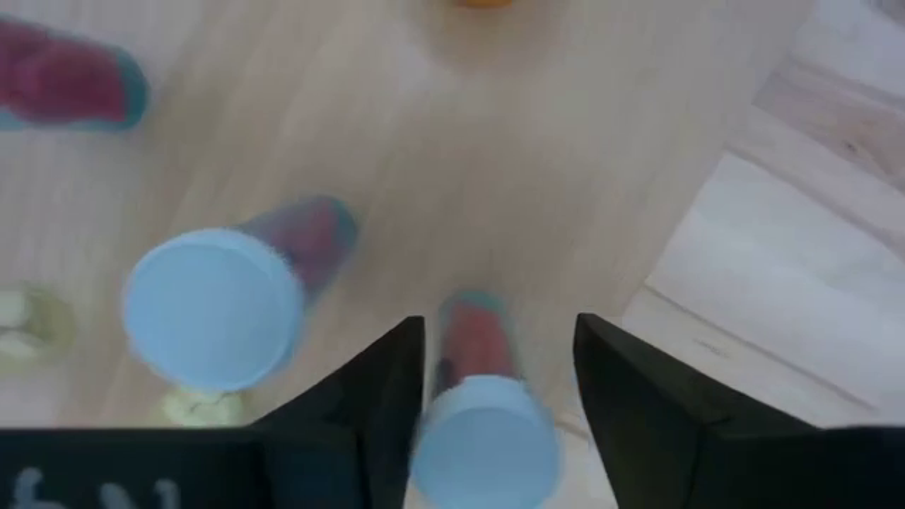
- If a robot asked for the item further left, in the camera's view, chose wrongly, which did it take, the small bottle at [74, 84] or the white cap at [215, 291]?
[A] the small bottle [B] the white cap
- [B]
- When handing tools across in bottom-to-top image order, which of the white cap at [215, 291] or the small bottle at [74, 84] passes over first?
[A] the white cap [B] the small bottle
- [A]
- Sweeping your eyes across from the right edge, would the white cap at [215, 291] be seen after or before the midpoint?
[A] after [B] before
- [A]
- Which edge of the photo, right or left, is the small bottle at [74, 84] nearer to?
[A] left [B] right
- [A]
